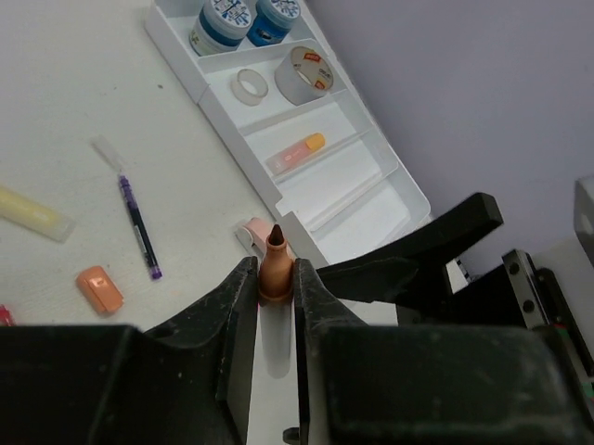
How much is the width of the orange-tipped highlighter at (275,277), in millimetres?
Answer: 11 mm
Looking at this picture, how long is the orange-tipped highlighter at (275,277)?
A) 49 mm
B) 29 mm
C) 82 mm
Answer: B
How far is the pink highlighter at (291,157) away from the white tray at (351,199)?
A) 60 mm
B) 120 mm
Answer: B
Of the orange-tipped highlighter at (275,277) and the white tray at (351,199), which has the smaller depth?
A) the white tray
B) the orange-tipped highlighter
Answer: B
